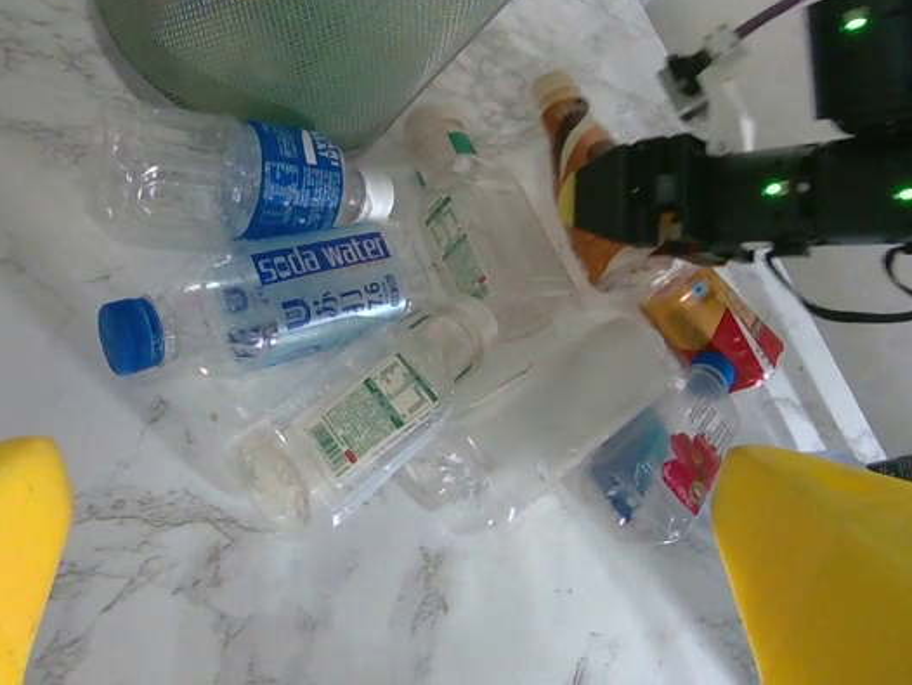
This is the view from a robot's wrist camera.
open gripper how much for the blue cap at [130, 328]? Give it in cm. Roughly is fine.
3
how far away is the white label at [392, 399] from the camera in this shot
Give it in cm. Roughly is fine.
31
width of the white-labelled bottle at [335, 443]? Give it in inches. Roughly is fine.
2
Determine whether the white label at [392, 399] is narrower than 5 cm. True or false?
True.
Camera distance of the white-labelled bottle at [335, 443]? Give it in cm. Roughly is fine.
29
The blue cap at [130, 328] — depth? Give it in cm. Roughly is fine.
29
